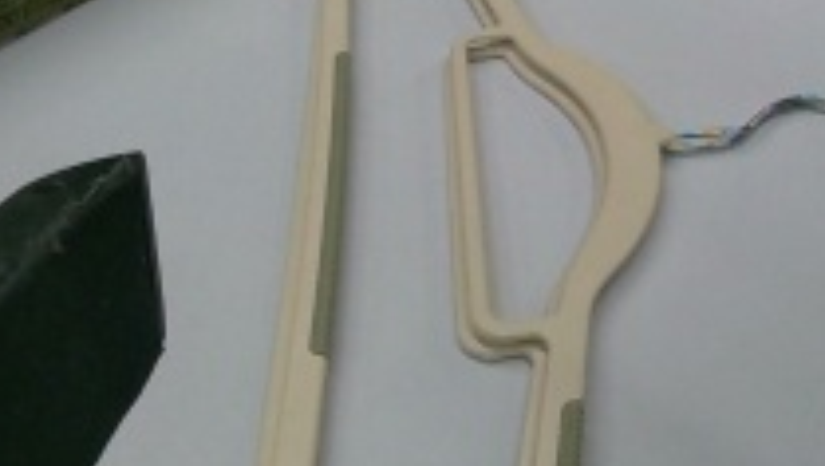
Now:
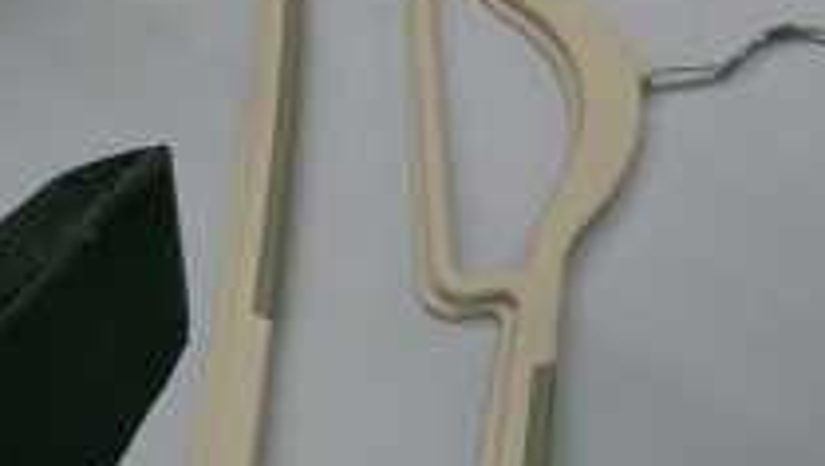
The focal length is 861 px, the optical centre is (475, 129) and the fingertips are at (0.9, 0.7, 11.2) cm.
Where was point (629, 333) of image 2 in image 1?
[651, 376]
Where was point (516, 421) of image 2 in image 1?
[547, 451]
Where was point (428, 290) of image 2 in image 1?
[467, 334]
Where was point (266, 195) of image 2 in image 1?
[319, 246]
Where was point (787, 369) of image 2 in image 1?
[795, 411]
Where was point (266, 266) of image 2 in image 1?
[320, 310]
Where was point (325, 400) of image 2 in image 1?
[374, 432]
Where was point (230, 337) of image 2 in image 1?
[289, 374]
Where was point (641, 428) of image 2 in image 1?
[661, 461]
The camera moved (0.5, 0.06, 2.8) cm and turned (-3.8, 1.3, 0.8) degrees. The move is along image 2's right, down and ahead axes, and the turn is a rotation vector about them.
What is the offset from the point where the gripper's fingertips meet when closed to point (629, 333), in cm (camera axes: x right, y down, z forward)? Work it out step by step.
Same point in image 1: (651, 376)
Lens distortion: small
Corrected for the turn = (651, 376) rotated by (3.8, -1.3, -0.8) degrees = (631, 312)
Parallax in y = 312 - 333 = -21 px
Pixels from centre = 312 - 129 = 183 px
Depth = (focal length × move down - pixels from centre × move ahead) / parallax = (861 × 0.06 - 183 × 2.8) / (-21) = (51.66 - 512.4) / (-21) = -460.74 / (-21) = 21.9 cm
Right of the camera = (x - centre x) × depth / focal length = (629 - 475) × 21.9 / 861 = 3.9 cm
Down from the camera = (y - centre y) × depth / focal length = (333 - 129) × 21.9 / 861 = 5.2 cm
Offset = (right, down, depth) - fingertips = (3.9, 5.2, 21.9) - (0.9, 0.7, 11.2) = (3.0, 4.5, 10.7) cm
If I closed now, would that point be between the fingertips? no
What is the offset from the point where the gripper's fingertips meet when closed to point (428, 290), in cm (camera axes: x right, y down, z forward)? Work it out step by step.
Same point in image 1: (467, 334)
Lens distortion: small
Corrected for the turn = (467, 334) rotated by (3.8, -1.3, -0.8) degrees = (450, 275)
Parallax in x = 450 - 428 = 22 px
Pixels from centre = 450 - 475 = -25 px
Depth = (focal length × move right - pixels from centre × move ahead) / parallax = (861 × 0.5 - (-25) × 2.8) / 22 = (430.5 - (-70)) / 22 = 500.5 / 22 = 22.8 cm
Right of the camera = (x - centre x) × depth / focal length = (428 - 475) × 22.8 / 861 = -1.2 cm
Down from the camera = (y - centre y) × depth / focal length = (290 - 129) × 22.8 / 861 = 4.3 cm
Offset = (right, down, depth) - fingertips = (-1.2, 4.3, 22.8) - (0.9, 0.7, 11.2) = (-2.1, 3.6, 11.6) cm
If I closed now, would that point be between the fingertips? no
